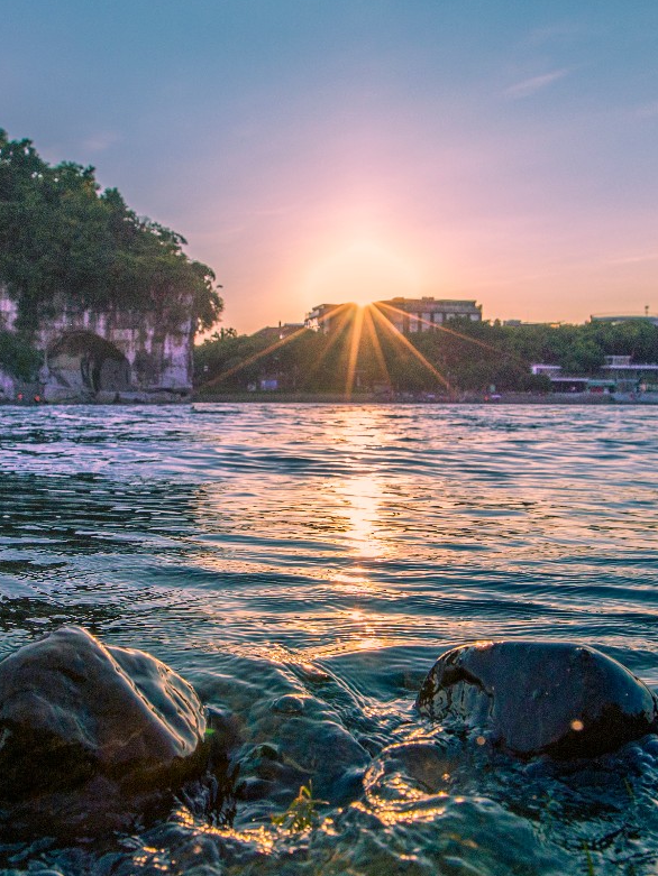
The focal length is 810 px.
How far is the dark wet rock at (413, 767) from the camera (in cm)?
271.7
